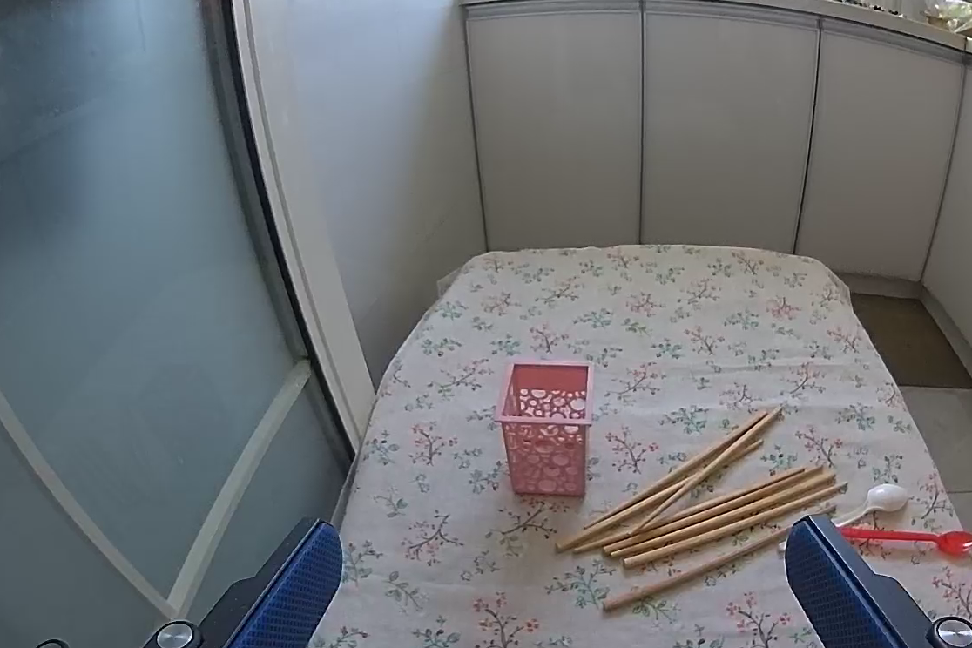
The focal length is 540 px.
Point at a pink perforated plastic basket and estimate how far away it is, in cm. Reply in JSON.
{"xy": [545, 401], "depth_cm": 50.3}
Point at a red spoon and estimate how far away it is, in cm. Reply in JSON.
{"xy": [956, 543], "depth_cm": 39.2}
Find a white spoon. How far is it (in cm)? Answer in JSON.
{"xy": [884, 499], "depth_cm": 44.1}
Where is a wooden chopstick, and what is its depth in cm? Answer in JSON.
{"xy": [826, 491], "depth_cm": 46.7}
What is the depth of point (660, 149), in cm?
117.3
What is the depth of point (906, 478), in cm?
46.9
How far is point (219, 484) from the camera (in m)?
0.327
